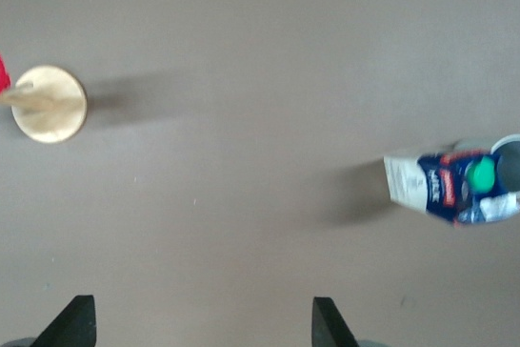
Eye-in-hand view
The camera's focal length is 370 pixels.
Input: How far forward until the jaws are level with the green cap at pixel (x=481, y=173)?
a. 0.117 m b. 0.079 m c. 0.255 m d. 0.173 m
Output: c.
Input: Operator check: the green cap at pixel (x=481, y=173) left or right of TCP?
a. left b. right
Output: b.
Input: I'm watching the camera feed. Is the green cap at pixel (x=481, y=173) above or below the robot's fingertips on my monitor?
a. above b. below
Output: a.
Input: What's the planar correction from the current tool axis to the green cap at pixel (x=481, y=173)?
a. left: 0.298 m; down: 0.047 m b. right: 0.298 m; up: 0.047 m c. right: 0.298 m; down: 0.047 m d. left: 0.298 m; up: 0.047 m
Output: b.
